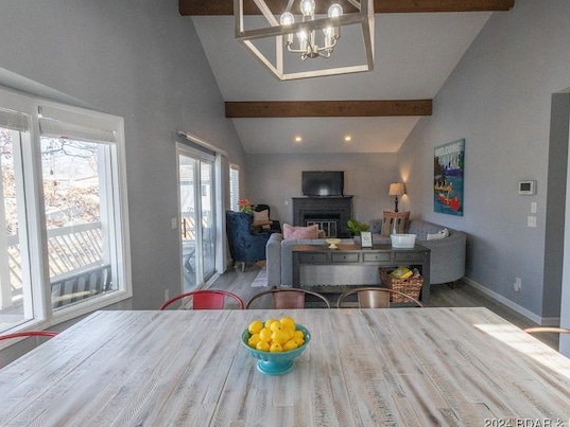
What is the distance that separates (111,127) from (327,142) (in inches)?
217

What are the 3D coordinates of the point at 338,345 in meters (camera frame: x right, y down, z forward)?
(0.23, 0.58, 1.31)

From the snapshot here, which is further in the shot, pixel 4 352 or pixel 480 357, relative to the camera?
pixel 4 352

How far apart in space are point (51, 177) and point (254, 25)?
315 cm

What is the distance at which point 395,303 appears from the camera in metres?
3.35

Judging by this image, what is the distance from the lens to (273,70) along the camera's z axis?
1618 millimetres

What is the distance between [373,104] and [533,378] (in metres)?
5.38

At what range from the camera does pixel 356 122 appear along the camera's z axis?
20.9 feet

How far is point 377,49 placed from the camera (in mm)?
4410

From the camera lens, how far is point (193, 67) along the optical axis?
3.97 metres

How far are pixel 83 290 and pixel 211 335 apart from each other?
1.48 m

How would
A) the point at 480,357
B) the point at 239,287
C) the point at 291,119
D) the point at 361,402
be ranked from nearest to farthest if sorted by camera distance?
the point at 361,402
the point at 480,357
the point at 239,287
the point at 291,119

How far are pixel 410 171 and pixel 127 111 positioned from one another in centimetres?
588

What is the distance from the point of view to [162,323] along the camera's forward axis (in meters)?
1.57

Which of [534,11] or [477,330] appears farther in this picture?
[534,11]

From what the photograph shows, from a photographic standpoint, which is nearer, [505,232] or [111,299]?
[111,299]

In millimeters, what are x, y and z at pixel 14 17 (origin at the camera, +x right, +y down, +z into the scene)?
(-1385, -1008, 1580)

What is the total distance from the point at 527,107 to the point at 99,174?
4214 mm

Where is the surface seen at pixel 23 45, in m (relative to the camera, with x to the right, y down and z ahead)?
(-1.39, -0.90, 1.64)

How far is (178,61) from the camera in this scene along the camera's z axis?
350 cm

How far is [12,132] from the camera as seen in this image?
184 cm

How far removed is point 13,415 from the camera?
936mm

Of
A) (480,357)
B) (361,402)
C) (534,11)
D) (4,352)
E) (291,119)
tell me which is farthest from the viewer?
(291,119)
